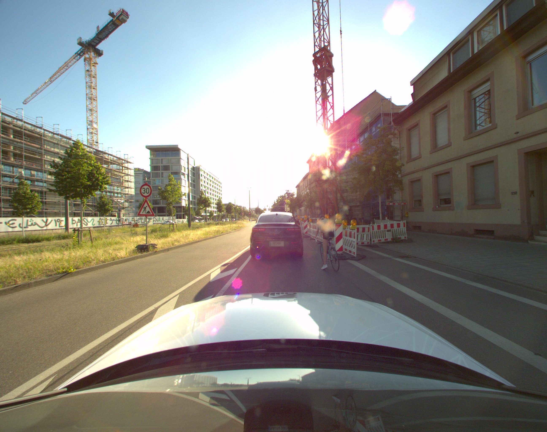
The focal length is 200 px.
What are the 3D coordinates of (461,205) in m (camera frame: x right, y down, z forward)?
(9.82, -0.47, 10.89)

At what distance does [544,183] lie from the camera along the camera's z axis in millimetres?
8172

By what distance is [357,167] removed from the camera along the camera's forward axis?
11.9m

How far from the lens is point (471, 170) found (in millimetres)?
10385

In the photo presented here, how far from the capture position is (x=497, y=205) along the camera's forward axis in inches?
360

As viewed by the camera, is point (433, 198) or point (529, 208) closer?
point (529, 208)

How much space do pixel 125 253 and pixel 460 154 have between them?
16515 millimetres

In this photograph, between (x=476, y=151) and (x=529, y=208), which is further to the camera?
(x=476, y=151)

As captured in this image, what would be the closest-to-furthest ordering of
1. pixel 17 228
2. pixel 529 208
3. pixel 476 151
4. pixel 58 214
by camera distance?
pixel 529 208
pixel 476 151
pixel 17 228
pixel 58 214

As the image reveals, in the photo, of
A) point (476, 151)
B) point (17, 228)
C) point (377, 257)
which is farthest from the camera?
point (17, 228)

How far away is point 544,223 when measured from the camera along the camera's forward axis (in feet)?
26.7

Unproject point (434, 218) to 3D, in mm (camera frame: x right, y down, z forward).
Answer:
(9784, 238, 12766)

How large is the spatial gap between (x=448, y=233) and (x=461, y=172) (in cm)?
342

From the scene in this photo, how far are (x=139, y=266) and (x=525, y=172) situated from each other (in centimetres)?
1479

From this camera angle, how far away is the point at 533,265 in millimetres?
5446

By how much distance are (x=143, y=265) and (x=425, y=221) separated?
51.5 ft

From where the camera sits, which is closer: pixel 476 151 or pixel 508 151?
pixel 508 151

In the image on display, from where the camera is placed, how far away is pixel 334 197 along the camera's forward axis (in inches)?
586

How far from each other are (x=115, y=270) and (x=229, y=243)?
622 cm

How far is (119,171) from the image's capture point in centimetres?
6240

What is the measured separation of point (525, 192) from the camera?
8.22 meters

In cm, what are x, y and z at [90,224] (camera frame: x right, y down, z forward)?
(-3985, 202, 4368)

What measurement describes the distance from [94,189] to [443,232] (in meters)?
19.9
